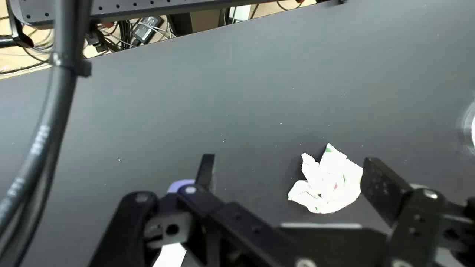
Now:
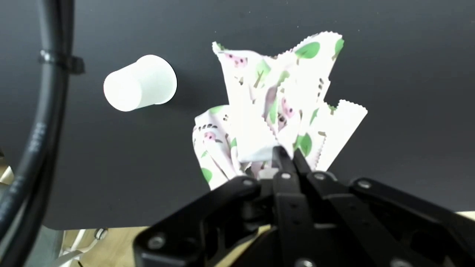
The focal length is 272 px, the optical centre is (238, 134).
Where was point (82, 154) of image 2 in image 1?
out of view
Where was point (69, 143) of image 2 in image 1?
out of view
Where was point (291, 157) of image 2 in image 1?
moved
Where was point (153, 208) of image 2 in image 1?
out of view
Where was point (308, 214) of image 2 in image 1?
on the gripper
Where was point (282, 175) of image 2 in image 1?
on the gripper
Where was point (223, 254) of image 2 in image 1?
on the gripper
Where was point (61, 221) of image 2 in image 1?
out of view
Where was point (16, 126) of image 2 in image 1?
out of view
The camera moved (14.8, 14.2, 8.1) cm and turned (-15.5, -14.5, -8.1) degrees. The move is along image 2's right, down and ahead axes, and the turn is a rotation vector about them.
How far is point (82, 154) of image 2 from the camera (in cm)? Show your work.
Same point in image 1: out of view, so can't triangulate
Depth ≈ 59.5 cm
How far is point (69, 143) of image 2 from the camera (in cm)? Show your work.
Same point in image 1: out of view, so can't triangulate
Depth ≈ 59.0 cm
